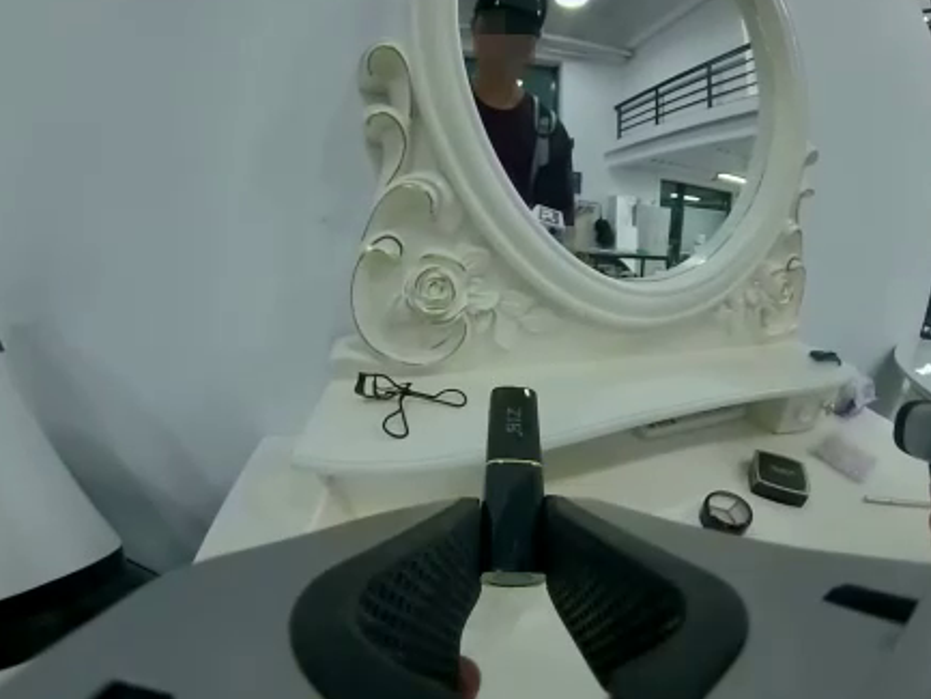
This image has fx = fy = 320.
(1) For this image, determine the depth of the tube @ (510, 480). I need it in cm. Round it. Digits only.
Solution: 11
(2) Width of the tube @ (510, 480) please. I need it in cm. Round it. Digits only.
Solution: 2
